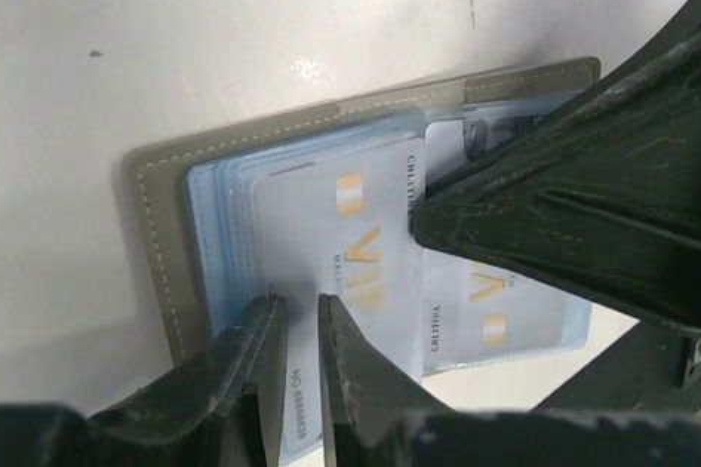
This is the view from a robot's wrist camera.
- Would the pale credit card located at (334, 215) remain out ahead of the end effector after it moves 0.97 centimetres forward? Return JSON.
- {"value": true}
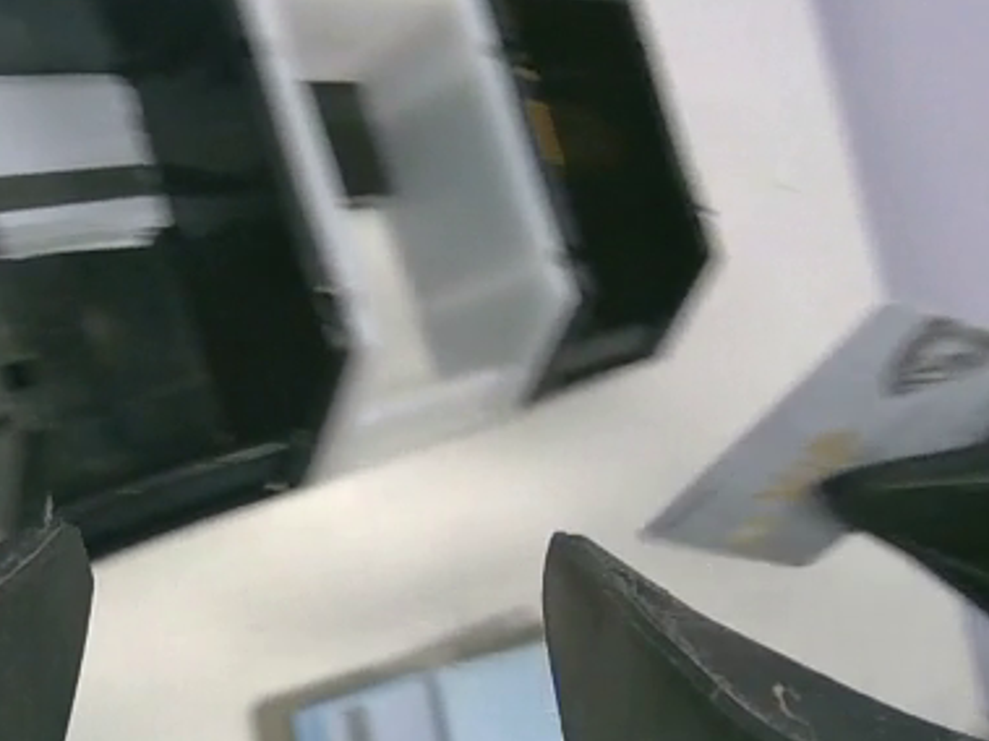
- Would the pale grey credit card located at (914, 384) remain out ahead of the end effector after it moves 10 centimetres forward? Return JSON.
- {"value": false}
